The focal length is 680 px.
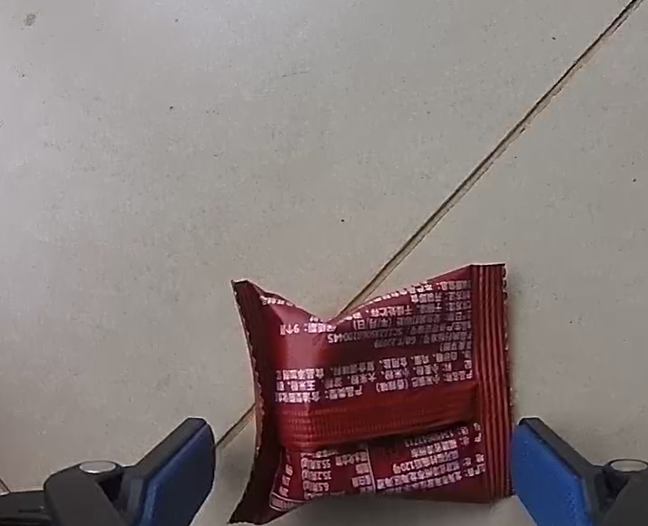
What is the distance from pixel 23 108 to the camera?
196 mm

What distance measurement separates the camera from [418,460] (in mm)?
163

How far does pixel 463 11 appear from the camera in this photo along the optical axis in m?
0.18

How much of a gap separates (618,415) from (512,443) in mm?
30

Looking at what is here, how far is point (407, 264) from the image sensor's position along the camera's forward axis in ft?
0.58

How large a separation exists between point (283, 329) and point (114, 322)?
5.2cm

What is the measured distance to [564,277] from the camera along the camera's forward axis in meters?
0.17

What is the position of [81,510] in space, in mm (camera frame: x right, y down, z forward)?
(-35, 34, 89)

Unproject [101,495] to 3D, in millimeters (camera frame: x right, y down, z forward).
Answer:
(-33, 34, 94)

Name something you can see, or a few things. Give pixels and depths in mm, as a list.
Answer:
- dark red snack wrapper [373, 392]: 163 mm

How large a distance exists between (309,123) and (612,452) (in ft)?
0.39

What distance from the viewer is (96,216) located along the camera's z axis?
18.9cm

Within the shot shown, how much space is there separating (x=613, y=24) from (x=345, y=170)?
0.09m

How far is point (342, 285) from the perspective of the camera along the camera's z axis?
0.18m

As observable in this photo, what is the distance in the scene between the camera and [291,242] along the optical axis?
0.591 feet
